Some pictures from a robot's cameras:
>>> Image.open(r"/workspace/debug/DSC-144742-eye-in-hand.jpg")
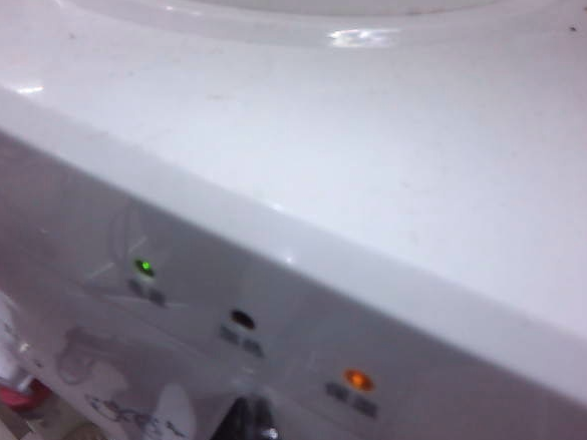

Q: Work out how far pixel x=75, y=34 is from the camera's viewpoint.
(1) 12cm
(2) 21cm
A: (1)
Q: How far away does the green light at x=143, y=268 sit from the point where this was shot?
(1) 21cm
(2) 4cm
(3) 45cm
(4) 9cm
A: (4)
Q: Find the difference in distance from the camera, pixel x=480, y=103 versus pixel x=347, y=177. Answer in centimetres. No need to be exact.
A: 2cm
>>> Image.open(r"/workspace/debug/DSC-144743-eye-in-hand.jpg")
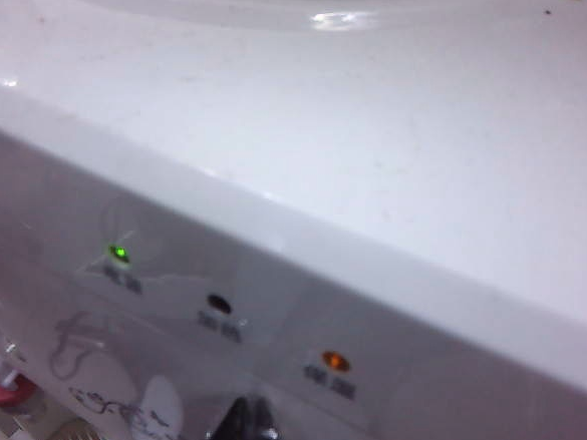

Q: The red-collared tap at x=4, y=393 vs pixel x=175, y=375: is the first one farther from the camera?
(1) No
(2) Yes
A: (2)
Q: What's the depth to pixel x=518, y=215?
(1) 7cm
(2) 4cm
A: (1)
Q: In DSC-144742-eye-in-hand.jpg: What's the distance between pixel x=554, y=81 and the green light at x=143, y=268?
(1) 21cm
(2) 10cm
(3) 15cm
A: (2)
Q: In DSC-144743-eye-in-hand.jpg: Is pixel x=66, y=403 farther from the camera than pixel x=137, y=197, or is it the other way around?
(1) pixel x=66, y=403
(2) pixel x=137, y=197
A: (1)
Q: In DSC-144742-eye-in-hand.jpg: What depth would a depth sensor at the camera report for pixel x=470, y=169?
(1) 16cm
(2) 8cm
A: (2)
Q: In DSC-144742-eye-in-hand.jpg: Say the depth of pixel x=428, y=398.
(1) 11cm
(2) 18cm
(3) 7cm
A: (3)
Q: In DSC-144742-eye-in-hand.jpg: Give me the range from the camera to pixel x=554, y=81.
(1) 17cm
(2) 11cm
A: (2)
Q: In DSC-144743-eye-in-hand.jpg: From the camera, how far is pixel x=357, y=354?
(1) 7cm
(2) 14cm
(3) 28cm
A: (1)
